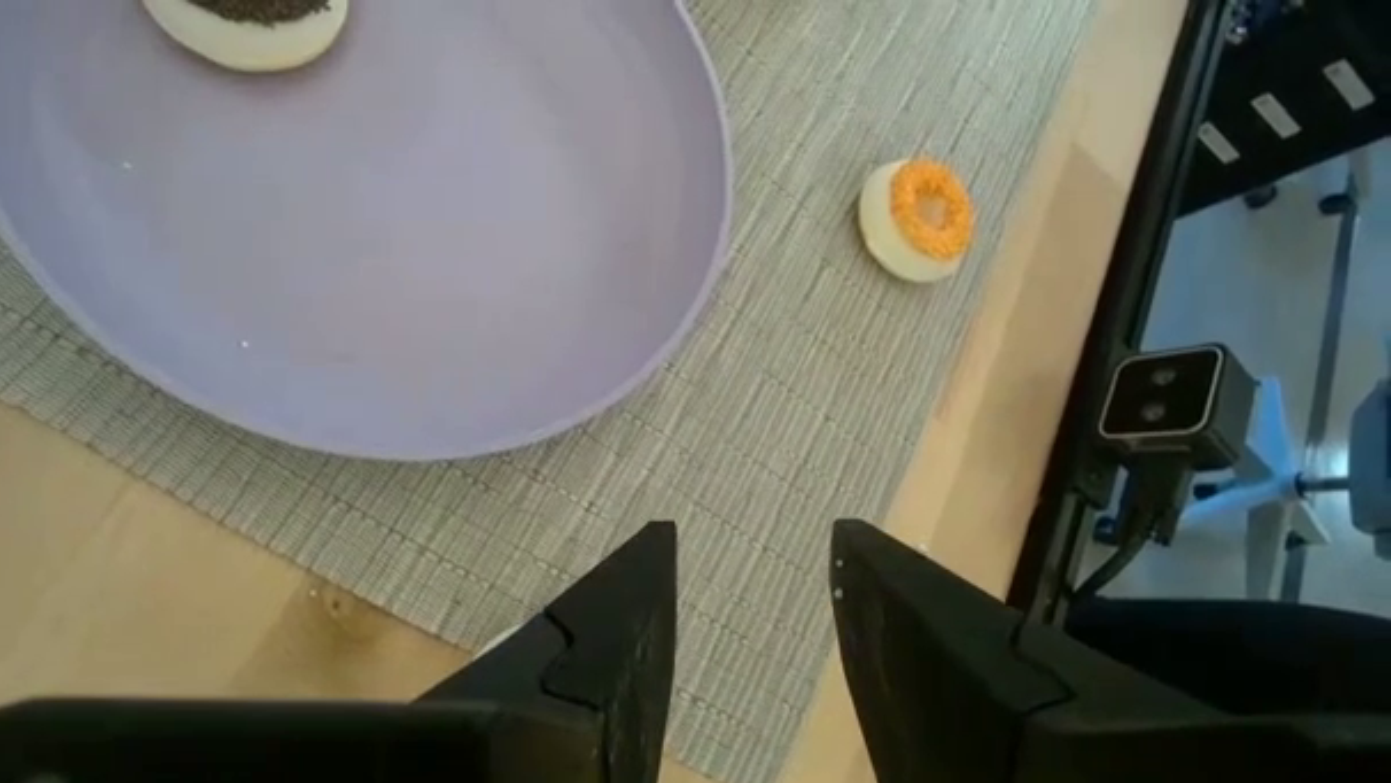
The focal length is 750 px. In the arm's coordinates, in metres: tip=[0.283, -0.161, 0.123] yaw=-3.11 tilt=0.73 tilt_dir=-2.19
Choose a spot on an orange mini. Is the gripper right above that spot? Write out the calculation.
Orange mini: at (923, 216)
Spot straight below the gripper: (500, 564)
Offset right in the image ≈ 0.147 m
Offset up in the image ≈ 0.129 m
Image right, in the arm's axes = (cos(yaw), sin(yaw)) = (cos(-3.11), sin(-3.11)) = (-1.000, -0.032)
Image up, in the arm's axes = (-sin(yaw), cos(yaw)) = (0.032, -1.000)
Move = offset right * image right + offset up * image up = 0.147 * (-1.000, -0.032) + 0.129 * (0.032, -1.000) = (-0.143, -0.134) m
Goal = tip + move = (0.283, -0.161) + (-0.143, -0.134) = (0.140, -0.295) m
Length of the move = sqrt((-0.143)^2 + (-0.134)^2) = 0.196 m
Lined up (within 0.02 m)? 0.196 >= 0.02, so no
